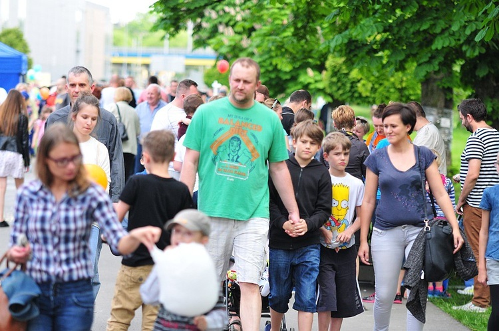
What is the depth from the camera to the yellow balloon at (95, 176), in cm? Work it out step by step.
Opposite edges: (84, 165), (108, 182)
Physical span parallel to the image plane ≈ 20.2 cm
Apparent span = √((108 - 84)² + (182 - 165)²) = 29 px
Focal length ≈ 1540 px
Depth = focal length × physical span / apparent span = 1540 × 20.2 / 29 = 1072.7 cm
